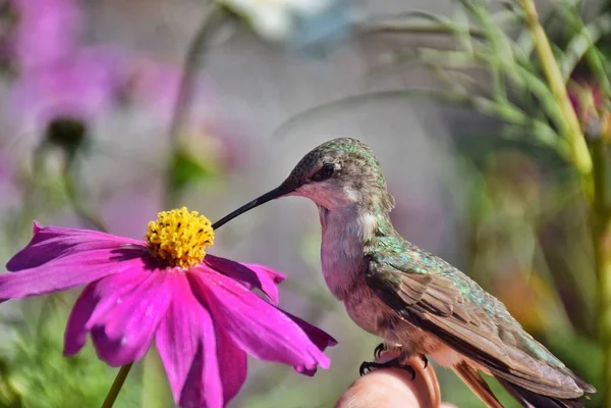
How far back from the lens is the purple flower petal located at 255,321, in m?
=> 0.28
How far back from the lens is the spot at 487,343, in m?
=> 0.32
How far back from the lens is the spot at 145,323, in m?
=> 0.27
How far back from the lens is the spot at 406,257, in m?
=> 0.34
